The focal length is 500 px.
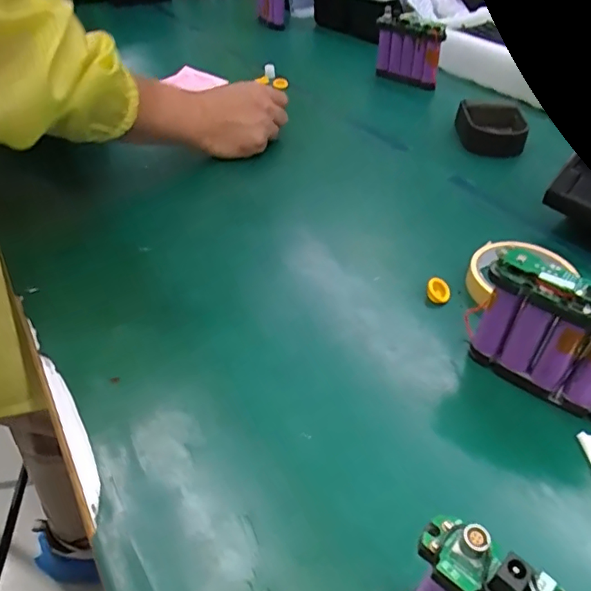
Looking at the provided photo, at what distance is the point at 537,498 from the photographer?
0.292 m

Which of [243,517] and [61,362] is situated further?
[61,362]

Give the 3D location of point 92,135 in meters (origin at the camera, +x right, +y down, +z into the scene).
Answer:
(-0.197, -0.155, 0.482)

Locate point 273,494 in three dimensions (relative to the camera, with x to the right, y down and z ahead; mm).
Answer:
(-13, 118, 296)

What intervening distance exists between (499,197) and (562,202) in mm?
92

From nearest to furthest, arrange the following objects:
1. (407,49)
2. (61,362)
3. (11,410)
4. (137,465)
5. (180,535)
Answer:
(180,535) → (137,465) → (61,362) → (11,410) → (407,49)

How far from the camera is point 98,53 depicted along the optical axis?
17.19 inches

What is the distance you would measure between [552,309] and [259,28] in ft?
3.405

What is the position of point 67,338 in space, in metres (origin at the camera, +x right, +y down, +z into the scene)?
(-0.185, 0.035, 0.405)

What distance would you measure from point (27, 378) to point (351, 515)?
1.307ft

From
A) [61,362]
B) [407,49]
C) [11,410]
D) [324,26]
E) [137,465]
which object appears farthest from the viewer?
[324,26]

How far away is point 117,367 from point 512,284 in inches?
11.02

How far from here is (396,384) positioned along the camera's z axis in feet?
1.171

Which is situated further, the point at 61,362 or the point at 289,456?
the point at 61,362

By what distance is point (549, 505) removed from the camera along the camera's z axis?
0.289 m

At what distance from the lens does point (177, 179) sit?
23.49 inches

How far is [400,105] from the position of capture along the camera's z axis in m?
0.815

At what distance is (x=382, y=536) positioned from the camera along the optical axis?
27.8 cm

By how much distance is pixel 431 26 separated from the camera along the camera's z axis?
2.385 feet

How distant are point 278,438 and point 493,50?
2.820 feet

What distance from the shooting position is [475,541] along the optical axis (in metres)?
0.180

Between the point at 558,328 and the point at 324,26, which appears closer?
the point at 558,328

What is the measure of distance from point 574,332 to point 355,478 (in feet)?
0.530
